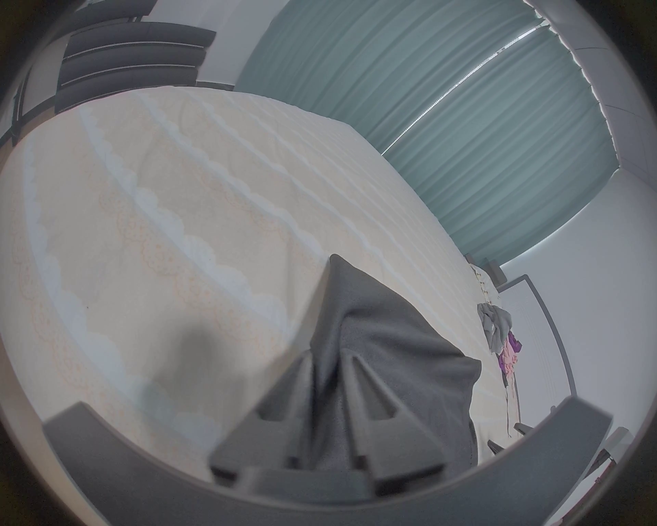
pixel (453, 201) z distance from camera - 52.6in.
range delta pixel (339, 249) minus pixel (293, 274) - 2.1in.
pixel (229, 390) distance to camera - 2.7in.
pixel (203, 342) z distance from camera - 2.9in.
